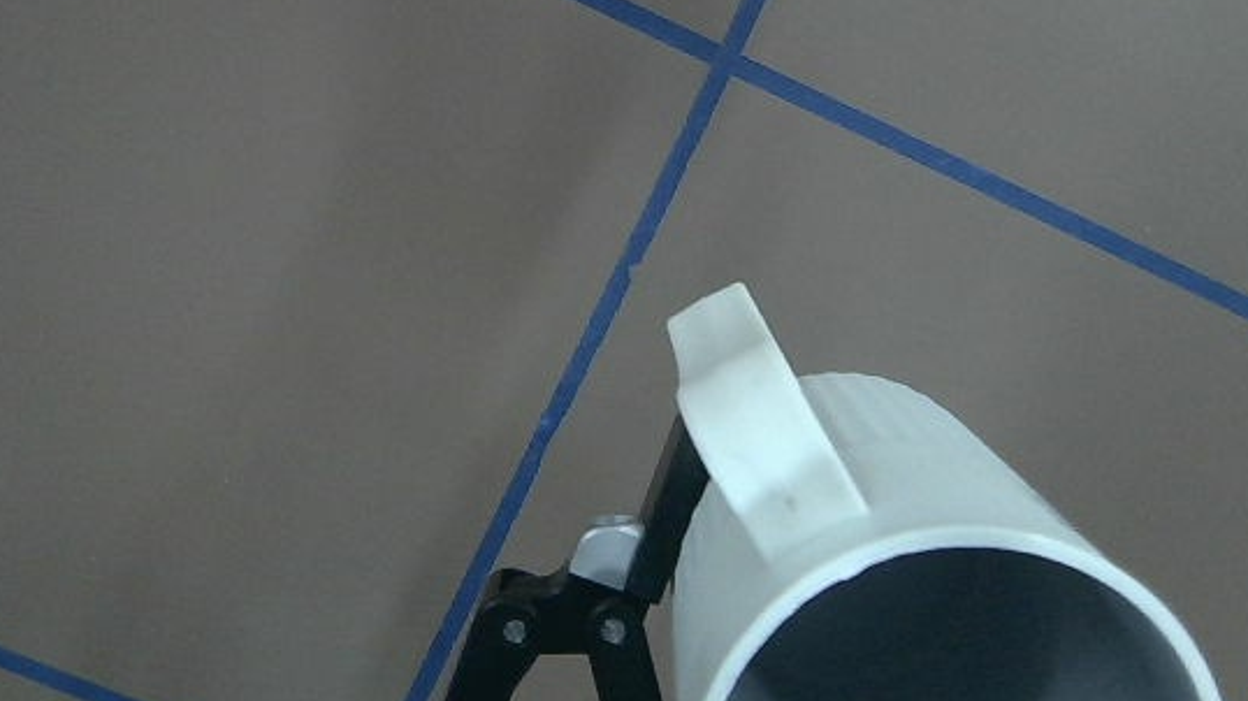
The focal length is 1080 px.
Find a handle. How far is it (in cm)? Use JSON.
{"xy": [778, 470], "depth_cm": 18.1}
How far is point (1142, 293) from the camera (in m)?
0.501
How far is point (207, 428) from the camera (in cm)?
49.2
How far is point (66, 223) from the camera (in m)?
0.476
